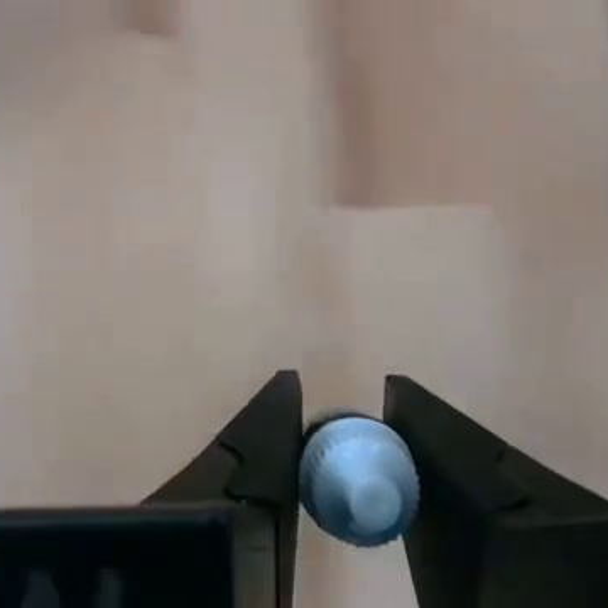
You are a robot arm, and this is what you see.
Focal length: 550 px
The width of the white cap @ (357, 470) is 1.6 centimeters.
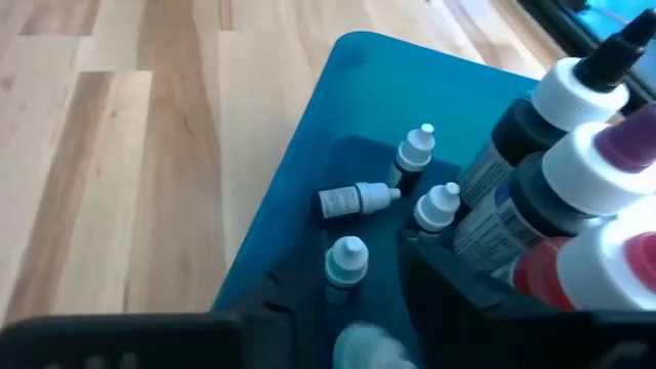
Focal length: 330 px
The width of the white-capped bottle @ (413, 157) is 1.7 centimeters.
